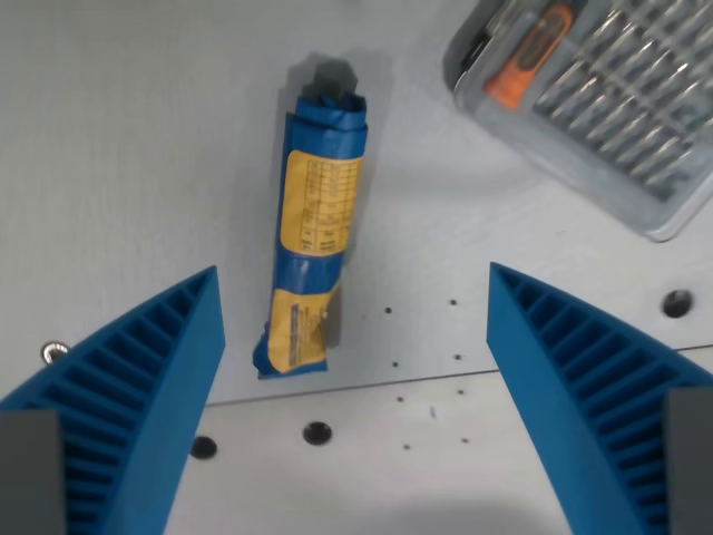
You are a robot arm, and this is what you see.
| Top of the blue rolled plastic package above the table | 3.5 centimetres |
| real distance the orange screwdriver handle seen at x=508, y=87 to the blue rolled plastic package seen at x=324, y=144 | 8.5 centimetres |
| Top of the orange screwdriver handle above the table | 1.9 centimetres |
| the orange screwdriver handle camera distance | 30.1 centimetres |
